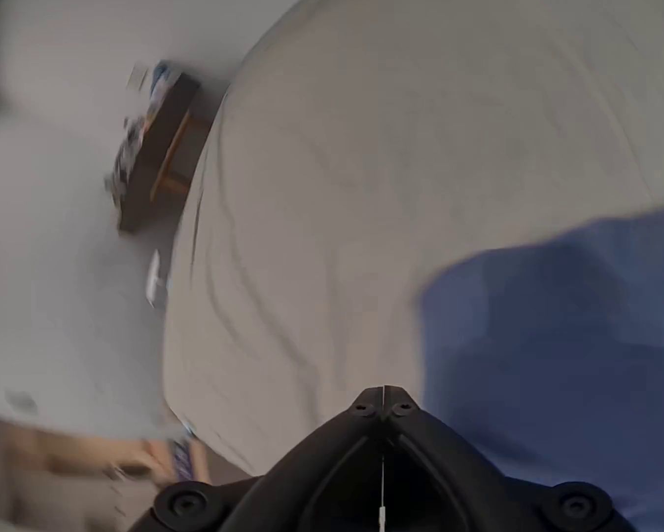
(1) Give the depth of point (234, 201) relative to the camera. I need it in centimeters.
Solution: 51.7
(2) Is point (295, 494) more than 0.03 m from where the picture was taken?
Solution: yes
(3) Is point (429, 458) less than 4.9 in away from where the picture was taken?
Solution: yes
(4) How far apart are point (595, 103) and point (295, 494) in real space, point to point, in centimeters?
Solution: 25.4
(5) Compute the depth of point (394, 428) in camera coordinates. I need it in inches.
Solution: 3.0
